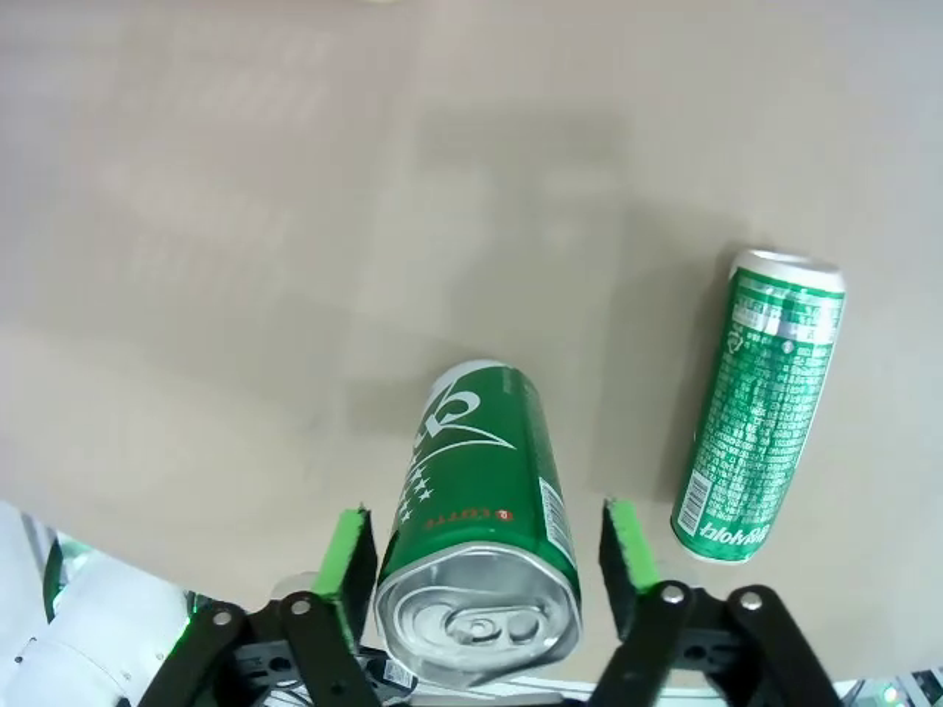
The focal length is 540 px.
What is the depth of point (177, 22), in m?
0.179
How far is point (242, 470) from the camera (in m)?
0.252
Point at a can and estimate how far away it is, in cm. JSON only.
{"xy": [476, 604], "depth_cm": 10.7}
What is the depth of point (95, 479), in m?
0.260
